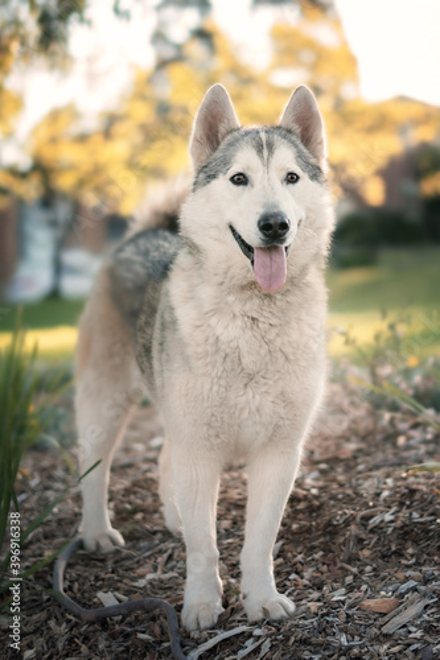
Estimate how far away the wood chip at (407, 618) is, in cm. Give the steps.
Opposite edges: (383, 633), (428, 600)
Real size ≈ 20.7 cm
Apparent size = √((428 - 383)² + (633 - 600)²) = 56 px
Focal length ≈ 690 px
Depth = focal length × real size / apparent size = 690 × 20.7 / 56 = 255.1 cm
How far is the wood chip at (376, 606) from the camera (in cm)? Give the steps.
Opposite edges: (359, 604), (398, 604)
Real size ≈ 15.1 cm
Apparent size = 398 - 359 = 39 px
Depth = focal length × real size / apparent size = 690 × 15.1 / 39 = 267.2 cm
